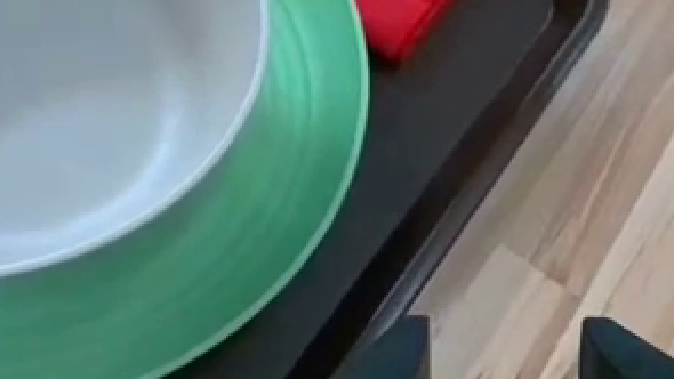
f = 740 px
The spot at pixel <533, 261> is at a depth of 0.312 m.
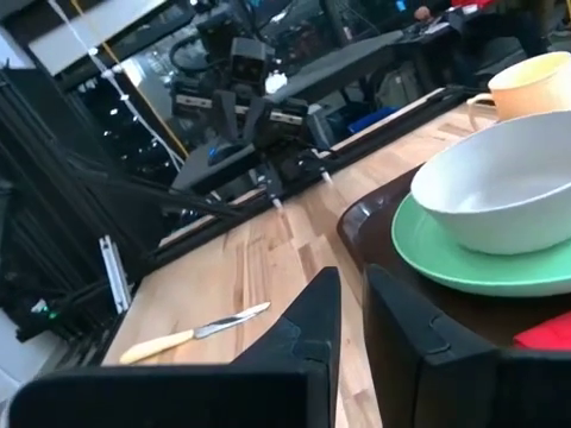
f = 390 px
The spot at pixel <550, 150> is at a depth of 0.358 m.
